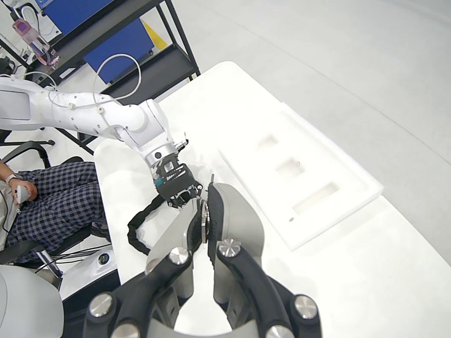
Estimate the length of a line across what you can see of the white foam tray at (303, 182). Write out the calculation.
Physical span ≈ 20.7 cm
Edge pixels: (254, 199), (332, 142)
Apparent span = sqrt((332 - 254)^2 + (199 - 142)^2) = 97 px
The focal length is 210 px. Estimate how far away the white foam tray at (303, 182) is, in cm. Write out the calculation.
Distance from the camera = focal length * physical span / apparent span = 210 * 20.7 / 97 = 44.8 cm
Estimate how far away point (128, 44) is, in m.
1.873
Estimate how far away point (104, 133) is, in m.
0.432
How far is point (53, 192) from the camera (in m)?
0.851
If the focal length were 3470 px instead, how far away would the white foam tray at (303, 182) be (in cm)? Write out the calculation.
Distance from the camera = focal length * physical span / apparent span = 3470 * 20.7 / 97 = 740.5 cm
